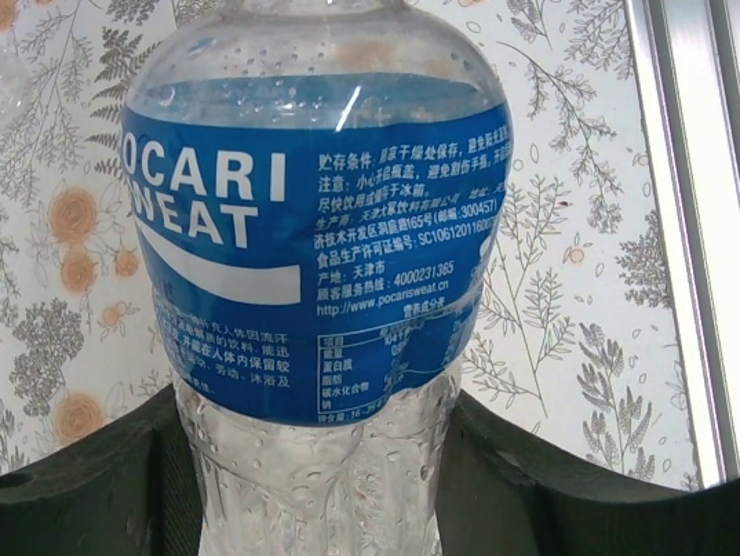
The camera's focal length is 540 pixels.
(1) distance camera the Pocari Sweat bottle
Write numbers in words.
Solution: six centimetres
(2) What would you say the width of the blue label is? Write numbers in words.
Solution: five centimetres
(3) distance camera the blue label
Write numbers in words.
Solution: seven centimetres
